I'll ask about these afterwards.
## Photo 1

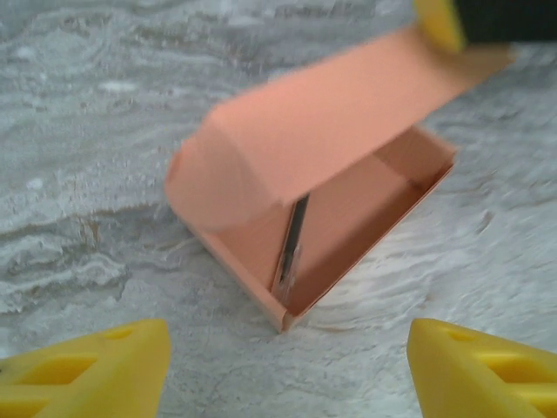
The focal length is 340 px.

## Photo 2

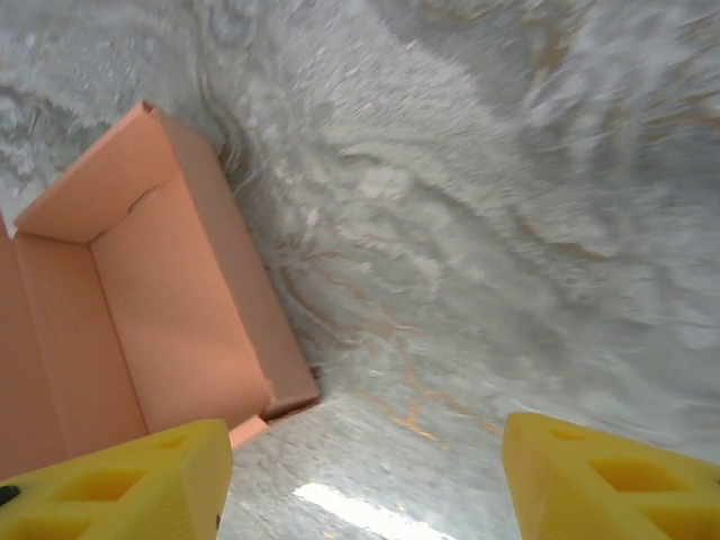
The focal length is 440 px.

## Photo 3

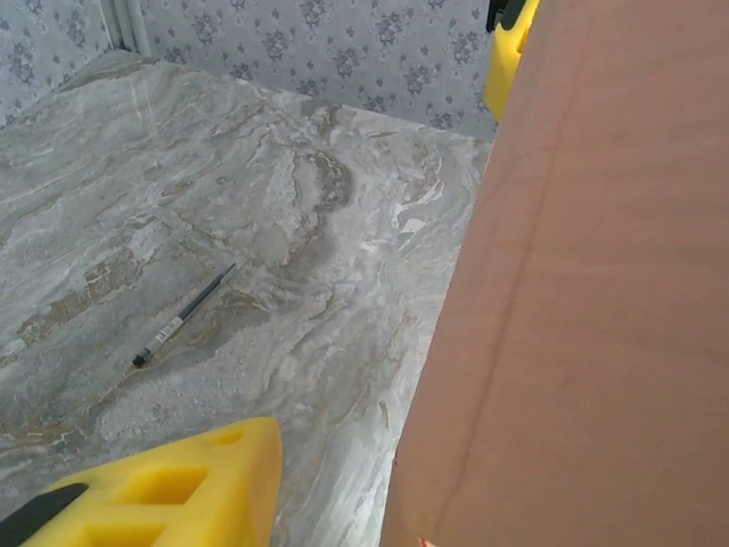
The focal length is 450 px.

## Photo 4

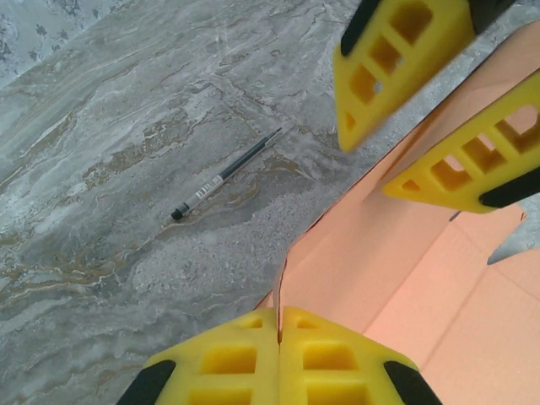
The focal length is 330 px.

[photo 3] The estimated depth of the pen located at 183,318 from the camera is 40.4 cm.
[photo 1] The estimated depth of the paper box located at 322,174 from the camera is 10.8 cm.
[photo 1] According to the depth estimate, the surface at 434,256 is 22.6 cm from the camera.
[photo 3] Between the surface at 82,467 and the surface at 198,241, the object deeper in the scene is the surface at 198,241.
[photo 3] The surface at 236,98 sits 65.1 cm from the camera.
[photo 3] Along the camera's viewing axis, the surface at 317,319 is 43.3 cm out.
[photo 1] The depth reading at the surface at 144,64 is 32.6 cm.
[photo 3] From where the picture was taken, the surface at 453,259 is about 51.4 cm away.
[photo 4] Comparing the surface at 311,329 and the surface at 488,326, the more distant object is the surface at 488,326.
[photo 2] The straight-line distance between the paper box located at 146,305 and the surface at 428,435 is 16.2 cm.
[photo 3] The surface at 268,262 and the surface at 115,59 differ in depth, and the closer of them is the surface at 268,262.
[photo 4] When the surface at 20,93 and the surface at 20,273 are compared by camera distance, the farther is the surface at 20,93.
